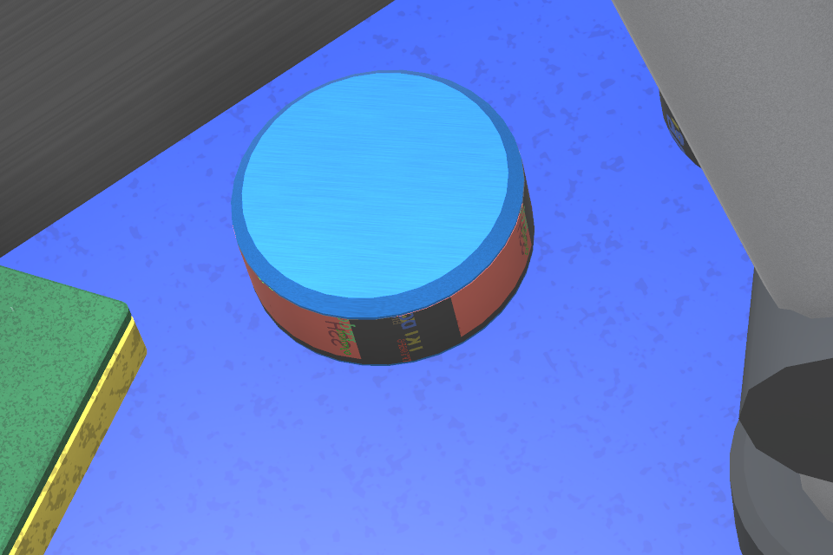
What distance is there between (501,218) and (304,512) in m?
0.099

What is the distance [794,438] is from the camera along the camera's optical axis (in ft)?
2.290

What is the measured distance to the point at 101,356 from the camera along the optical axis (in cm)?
83.4

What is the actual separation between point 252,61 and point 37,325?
11.3 cm

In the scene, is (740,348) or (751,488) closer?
(751,488)

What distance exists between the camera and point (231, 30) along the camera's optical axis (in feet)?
2.892

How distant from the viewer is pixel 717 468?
2.681 feet

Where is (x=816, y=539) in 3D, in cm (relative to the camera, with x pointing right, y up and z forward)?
(10.3, -6.8, 76.3)

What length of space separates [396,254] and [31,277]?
108 mm

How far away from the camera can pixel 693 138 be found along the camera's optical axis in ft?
2.053

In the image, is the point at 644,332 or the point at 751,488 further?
the point at 644,332

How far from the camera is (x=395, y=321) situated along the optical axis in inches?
32.48

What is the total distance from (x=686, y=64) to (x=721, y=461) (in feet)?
0.802

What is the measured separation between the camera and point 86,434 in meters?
0.837

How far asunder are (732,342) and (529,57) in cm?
12.0

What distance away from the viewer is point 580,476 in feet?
2.697

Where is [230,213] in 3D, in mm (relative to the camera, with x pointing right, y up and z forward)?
(-56, 19, 886)

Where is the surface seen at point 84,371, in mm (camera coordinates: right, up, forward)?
(-94, -27, 832)

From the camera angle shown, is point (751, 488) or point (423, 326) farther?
point (423, 326)

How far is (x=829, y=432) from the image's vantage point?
0.693m

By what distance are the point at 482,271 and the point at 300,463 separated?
0.076 m
